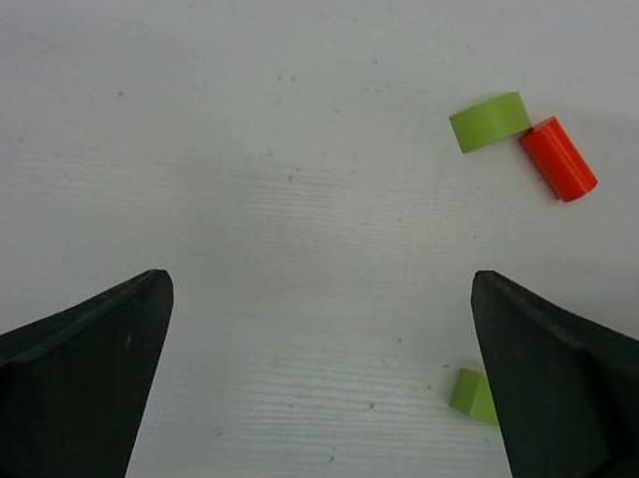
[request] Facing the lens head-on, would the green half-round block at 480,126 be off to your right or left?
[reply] Left.
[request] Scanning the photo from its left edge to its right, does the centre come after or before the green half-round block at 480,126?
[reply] Before.
